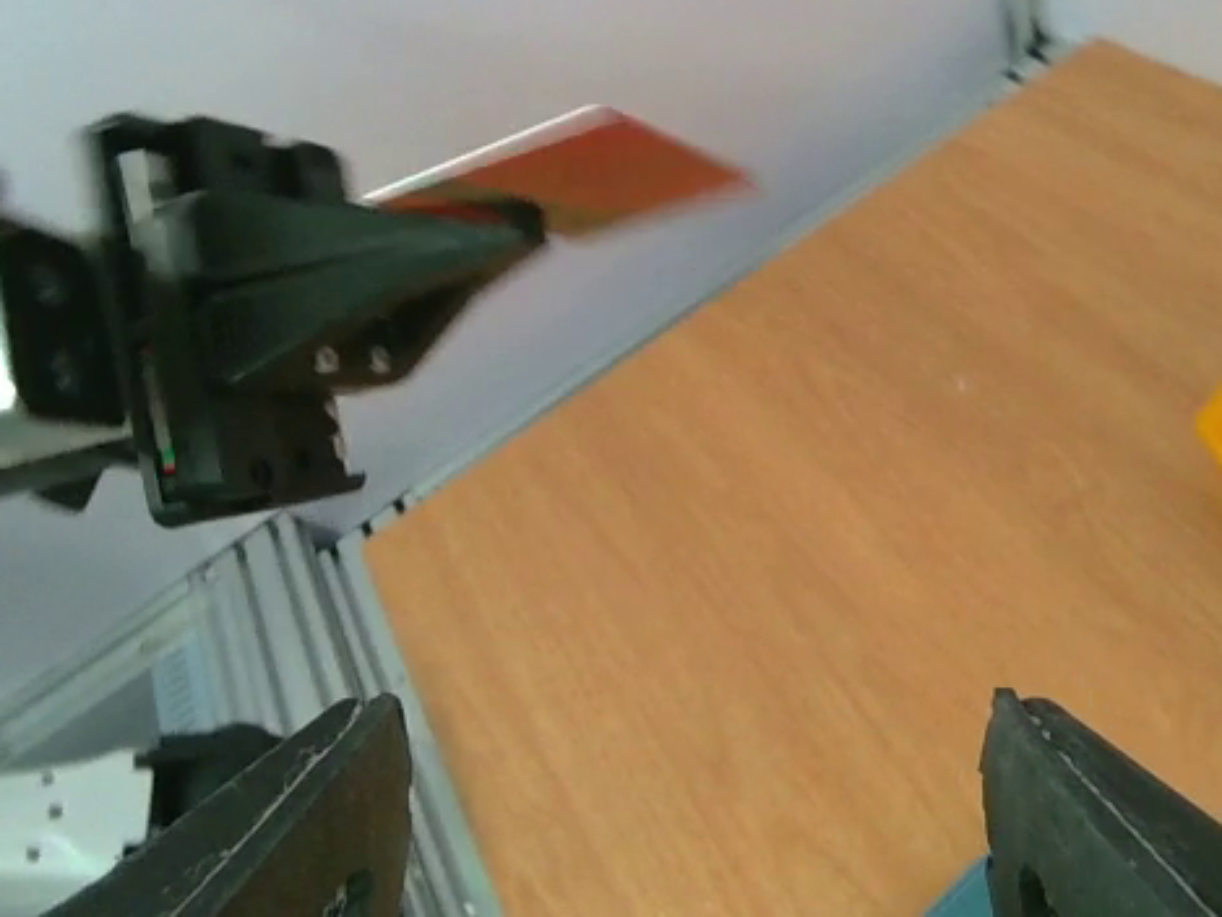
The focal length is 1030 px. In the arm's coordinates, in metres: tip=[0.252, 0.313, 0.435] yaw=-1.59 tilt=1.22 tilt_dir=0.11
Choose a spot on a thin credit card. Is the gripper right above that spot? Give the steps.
Thin credit card: at (595, 168)
Going straight down, the gripper lands: below the picture
Gap right in the picture ≈ -0.033 m
Gap up in the picture ≈ 0.145 m
Picture right, in the arm's axes = (cos(yaw), sin(yaw)) = (cos(-1.59), sin(-1.59)) = (-0.019, -1.000)
Picture up, in the arm's axes = (-sin(yaw), cos(yaw)) = (1.000, -0.019)
Move = gap right * picture right + gap up * picture up = -0.033 * (-0.019, -1.000) + 0.145 * (1.000, -0.019) = (0.146, 0.030) m
New position = tip + move = (0.252, 0.313) + (0.146, 0.030) = (0.398, 0.343) m
Length of the move = sqrt(0.146^2 + 0.030^2) = 0.149 m
Lined up (within 0.02 m)? 0.149 >= 0.02, so no
